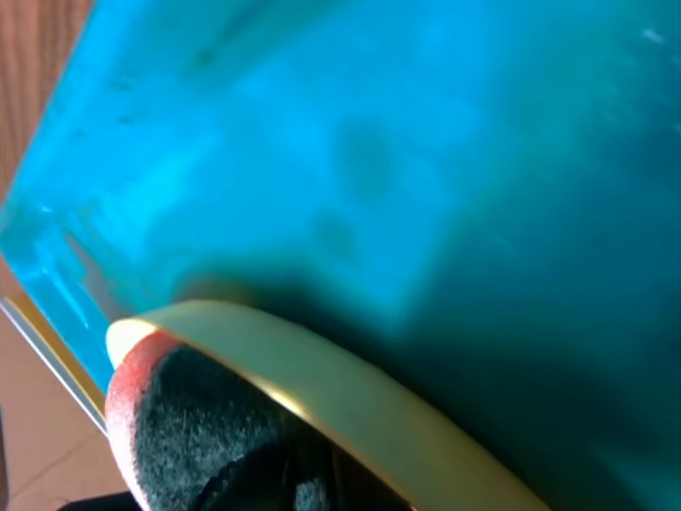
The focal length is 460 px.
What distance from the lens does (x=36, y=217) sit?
0.185 m

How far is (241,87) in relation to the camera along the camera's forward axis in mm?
68

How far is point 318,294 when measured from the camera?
3.45 inches

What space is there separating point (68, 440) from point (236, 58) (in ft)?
3.013

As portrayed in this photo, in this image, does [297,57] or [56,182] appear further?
[56,182]

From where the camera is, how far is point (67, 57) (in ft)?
0.343

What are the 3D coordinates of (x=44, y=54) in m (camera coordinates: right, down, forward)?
(-0.075, -0.051, 0.111)

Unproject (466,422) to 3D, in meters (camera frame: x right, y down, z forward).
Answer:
(0.021, 0.029, 0.080)

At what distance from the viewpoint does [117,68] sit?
83 mm

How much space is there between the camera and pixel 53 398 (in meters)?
0.771

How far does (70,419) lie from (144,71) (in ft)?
2.928

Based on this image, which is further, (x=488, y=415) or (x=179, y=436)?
(x=179, y=436)

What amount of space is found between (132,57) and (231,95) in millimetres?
25

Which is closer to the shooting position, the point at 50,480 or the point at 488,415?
the point at 488,415

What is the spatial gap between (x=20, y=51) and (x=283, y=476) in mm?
132

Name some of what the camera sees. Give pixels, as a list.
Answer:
- plate [329, 383]
- tray [457, 158]
- sponge [180, 418]

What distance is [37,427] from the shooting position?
0.750 meters

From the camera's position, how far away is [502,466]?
0.077 m
